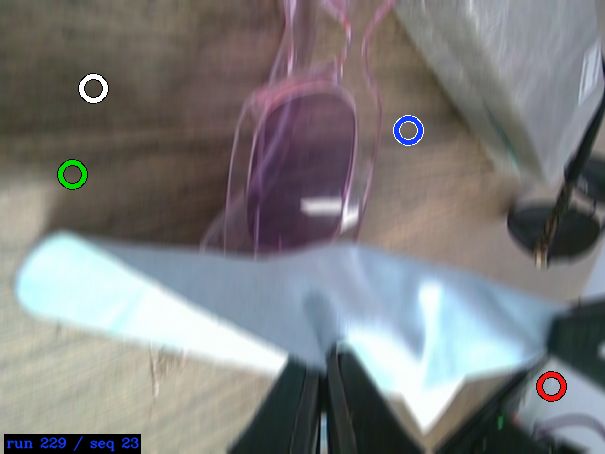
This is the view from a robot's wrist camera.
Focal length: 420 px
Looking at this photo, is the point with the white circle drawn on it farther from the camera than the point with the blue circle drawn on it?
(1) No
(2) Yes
1

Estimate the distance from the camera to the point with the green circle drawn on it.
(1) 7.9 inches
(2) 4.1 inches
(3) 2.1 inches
2

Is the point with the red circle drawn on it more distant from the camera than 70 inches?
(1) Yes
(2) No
2

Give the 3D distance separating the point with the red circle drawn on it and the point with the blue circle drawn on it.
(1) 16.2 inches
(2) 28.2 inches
2

